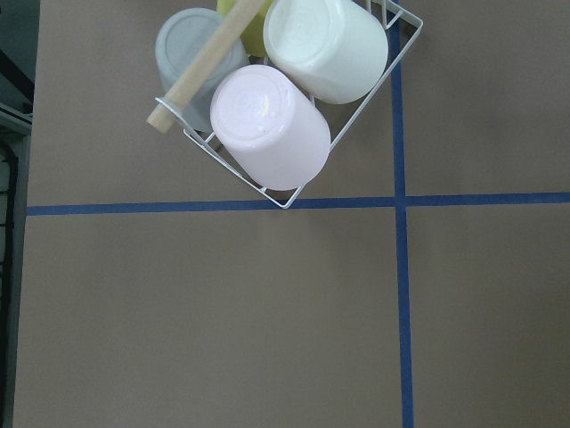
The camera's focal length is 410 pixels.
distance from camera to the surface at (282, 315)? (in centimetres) 39.7
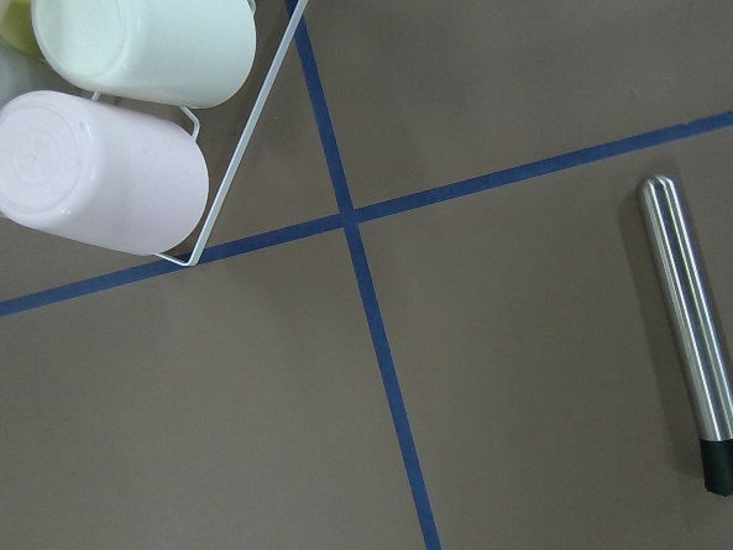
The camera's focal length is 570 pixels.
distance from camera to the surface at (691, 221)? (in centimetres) 38.3
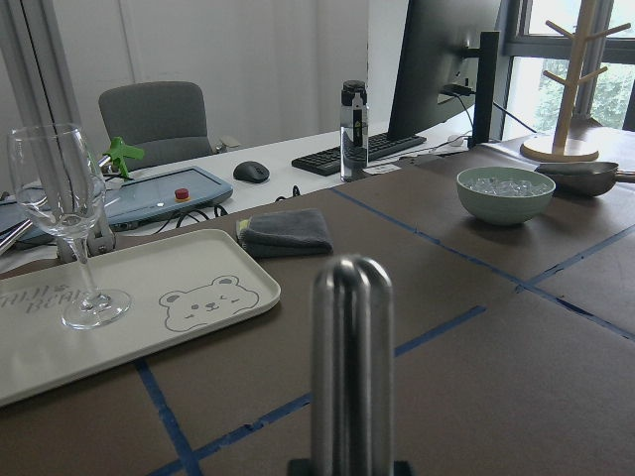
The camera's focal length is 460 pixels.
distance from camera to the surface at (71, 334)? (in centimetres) 47.6
